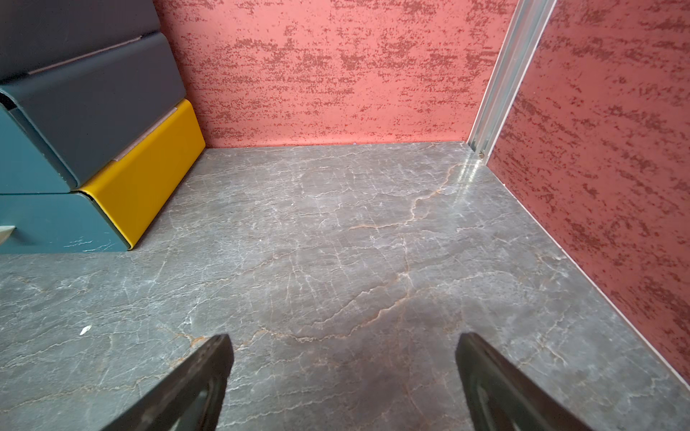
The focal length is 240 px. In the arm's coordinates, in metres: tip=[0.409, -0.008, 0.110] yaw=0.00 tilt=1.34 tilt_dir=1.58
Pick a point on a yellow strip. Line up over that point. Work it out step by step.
Yellow strip: at (133, 186)
Going straight down, the gripper lands at: (343, 418)
Gap right in the image ≈ -0.214 m
Gap up in the image ≈ 0.160 m
Image right, in the arm's axes = (cos(yaw), sin(yaw)) = (cos(0.00), sin(0.00)) = (1.000, 0.000)
Image up, in the arm's axes = (-sin(yaw), cos(yaw)) = (0.000, 1.000)
Move = gap right * image right + gap up * image up = -0.214 * (1.000, 0.000) + 0.160 * (0.000, 1.000) = (-0.214, 0.160) m
Goal = tip + move = (0.409, -0.008) + (-0.214, 0.160) = (0.195, 0.152) m
Length of the move = sqrt((-0.214)^2 + 0.160^2) = 0.267 m
Lined up already (within 0.02 m)? 0.267 >= 0.02, so no
